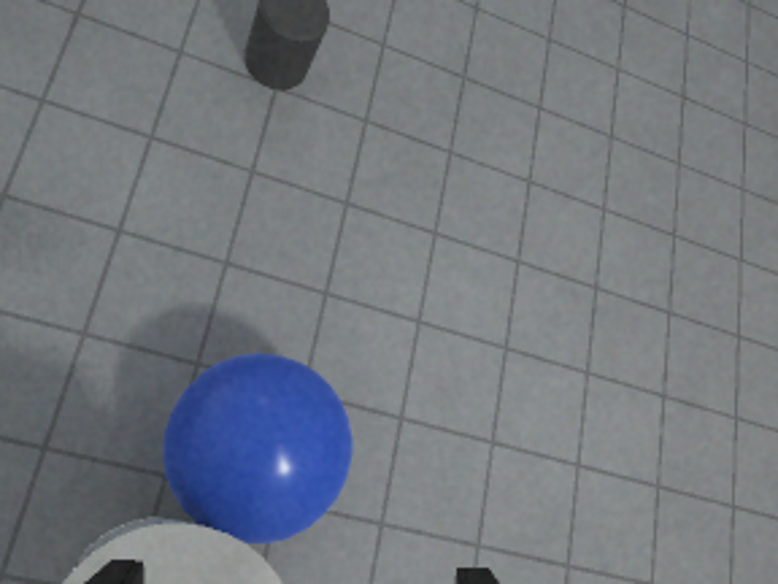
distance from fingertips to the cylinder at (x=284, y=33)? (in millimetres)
Approximately 201 mm.

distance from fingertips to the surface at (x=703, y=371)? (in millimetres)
Approximately 267 mm.

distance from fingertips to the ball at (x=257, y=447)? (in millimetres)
Approximately 90 mm.

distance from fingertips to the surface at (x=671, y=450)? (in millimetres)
Approximately 242 mm.

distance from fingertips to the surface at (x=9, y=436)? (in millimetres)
Approximately 157 mm.

